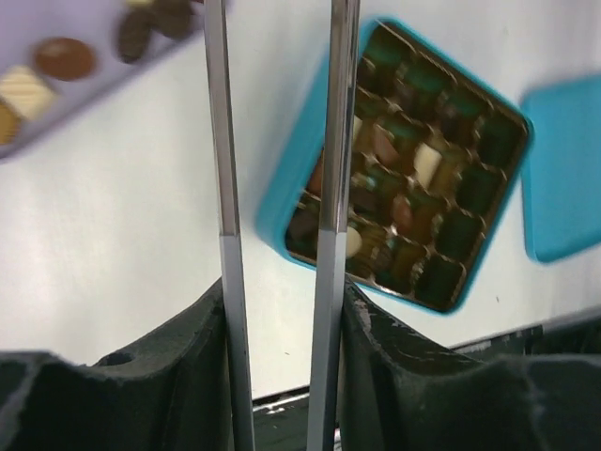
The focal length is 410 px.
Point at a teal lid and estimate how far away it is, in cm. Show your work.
Location: (586, 174)
Edges: (587, 77), (587, 248)
Size in pixels = 248 - 77 = 171 px
Physical size: about 18.9 cm
Distance = focal length * physical size / size in pixels = 410 * 18.9 / 171 = 45.3 cm
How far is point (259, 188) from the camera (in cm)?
32.5
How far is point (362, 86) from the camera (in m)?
0.297
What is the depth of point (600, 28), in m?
0.417
